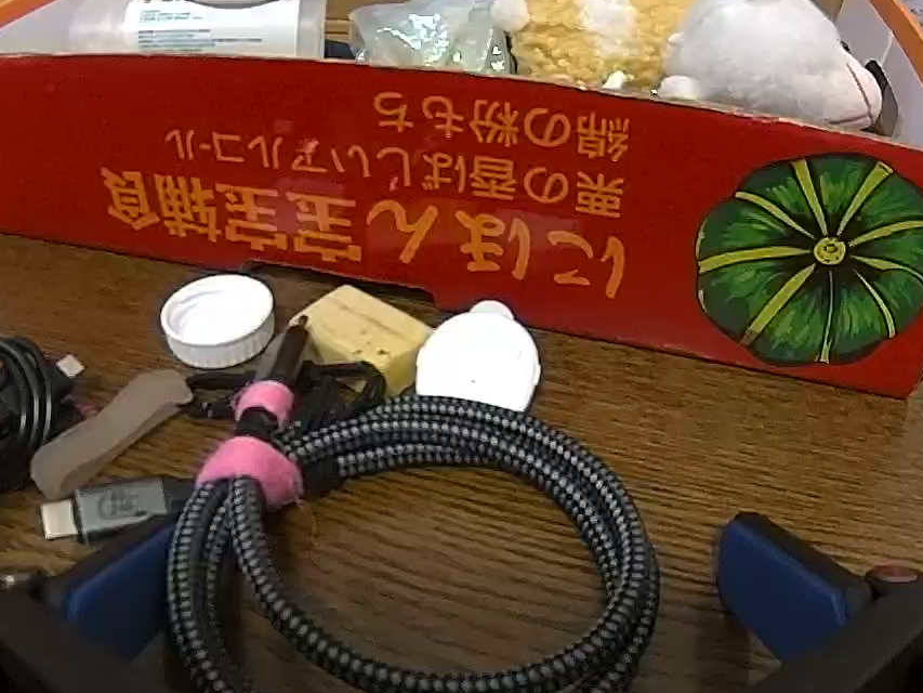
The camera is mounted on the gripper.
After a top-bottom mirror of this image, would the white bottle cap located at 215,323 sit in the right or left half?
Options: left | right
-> left
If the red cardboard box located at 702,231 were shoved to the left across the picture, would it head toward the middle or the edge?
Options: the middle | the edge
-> the middle
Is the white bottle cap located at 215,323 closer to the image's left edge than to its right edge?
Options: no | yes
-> yes
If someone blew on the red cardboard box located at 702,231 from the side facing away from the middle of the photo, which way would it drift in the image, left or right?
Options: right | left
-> left
